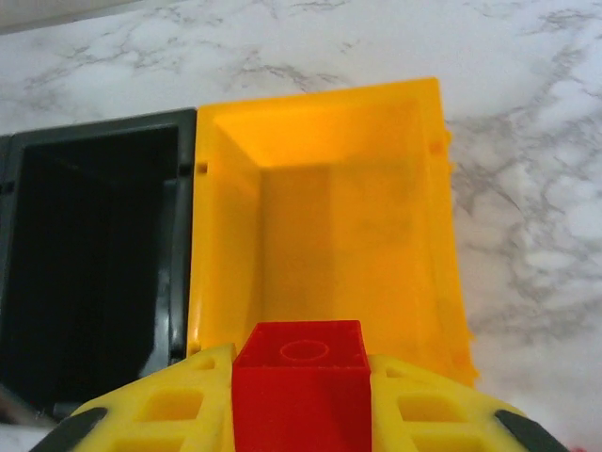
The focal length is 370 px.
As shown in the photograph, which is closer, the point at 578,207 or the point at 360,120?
the point at 360,120

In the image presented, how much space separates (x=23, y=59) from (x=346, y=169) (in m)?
0.323

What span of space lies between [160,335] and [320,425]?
8.41 inches

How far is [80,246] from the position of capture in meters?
0.246

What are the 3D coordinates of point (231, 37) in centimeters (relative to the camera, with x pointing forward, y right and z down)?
(28.9, -5.4, -15.1)

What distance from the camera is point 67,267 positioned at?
0.234 meters

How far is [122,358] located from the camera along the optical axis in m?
0.257

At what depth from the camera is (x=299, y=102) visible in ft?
0.592

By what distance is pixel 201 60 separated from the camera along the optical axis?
0.959 feet

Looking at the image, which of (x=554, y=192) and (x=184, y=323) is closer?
(x=184, y=323)

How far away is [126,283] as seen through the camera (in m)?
0.267

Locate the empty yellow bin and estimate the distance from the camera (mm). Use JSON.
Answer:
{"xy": [428, 217], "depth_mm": 164}

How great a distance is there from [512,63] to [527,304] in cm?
15.3

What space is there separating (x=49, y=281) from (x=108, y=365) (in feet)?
0.247

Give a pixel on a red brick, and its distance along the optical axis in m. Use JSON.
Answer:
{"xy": [301, 372], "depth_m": 0.069}

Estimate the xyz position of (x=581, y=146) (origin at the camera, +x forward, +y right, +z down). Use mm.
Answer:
(219, 168, -49)

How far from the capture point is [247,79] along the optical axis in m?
0.280

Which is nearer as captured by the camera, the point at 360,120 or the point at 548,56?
the point at 360,120

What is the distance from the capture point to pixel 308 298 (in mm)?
237
